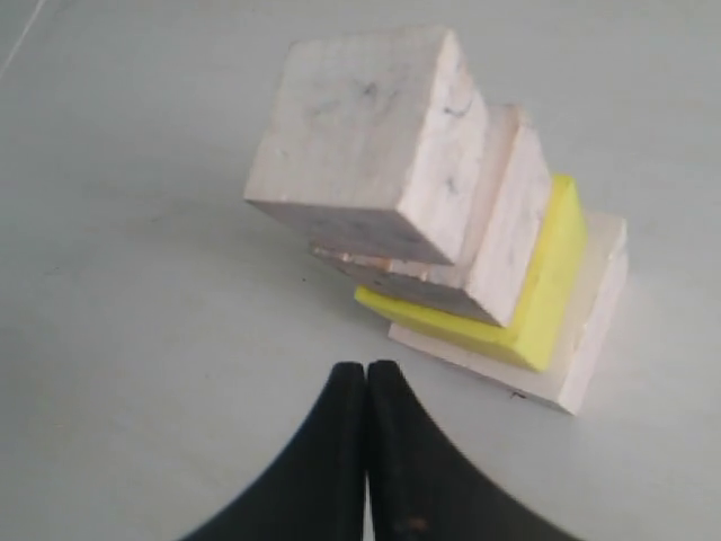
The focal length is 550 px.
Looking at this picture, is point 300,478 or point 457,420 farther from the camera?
point 457,420

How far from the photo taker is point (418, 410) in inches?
3.70

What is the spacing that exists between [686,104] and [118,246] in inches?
17.23

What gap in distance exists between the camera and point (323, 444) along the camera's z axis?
0.271 ft

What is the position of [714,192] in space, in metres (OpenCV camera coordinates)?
(0.186, -0.030, 0.294)

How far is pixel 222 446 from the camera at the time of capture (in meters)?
0.374

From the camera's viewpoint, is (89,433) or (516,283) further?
(89,433)

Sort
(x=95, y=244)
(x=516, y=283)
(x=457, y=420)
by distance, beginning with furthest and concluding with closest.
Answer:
(x=95, y=244), (x=457, y=420), (x=516, y=283)

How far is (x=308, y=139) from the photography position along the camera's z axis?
4.79 inches

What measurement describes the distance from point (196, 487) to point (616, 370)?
273 mm

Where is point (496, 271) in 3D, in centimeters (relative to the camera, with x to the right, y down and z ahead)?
(3.7, 0.6, 15.0)

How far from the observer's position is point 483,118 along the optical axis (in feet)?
0.461

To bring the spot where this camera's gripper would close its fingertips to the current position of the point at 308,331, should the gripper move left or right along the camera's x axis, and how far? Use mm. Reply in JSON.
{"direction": "left", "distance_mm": 36}

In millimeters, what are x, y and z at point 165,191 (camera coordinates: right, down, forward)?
(-170, -51, 487)

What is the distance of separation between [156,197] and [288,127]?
399mm

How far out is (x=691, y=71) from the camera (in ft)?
1.050

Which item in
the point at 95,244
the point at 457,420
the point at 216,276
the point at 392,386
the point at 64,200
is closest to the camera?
the point at 392,386

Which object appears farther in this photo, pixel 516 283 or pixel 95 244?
pixel 95 244

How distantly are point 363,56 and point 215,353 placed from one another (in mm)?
323

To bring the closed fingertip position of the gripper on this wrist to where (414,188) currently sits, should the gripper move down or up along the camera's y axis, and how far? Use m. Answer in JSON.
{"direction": "up", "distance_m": 0.046}

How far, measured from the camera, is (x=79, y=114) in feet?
1.908

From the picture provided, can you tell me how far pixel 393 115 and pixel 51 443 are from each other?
452 millimetres

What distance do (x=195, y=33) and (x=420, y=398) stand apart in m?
0.417

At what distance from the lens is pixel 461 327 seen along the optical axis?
0.184m

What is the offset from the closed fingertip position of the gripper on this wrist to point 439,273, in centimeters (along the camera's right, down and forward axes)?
(1.9, -2.8, 1.8)

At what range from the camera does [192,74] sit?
0.524 meters

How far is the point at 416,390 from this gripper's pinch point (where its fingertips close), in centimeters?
21.7
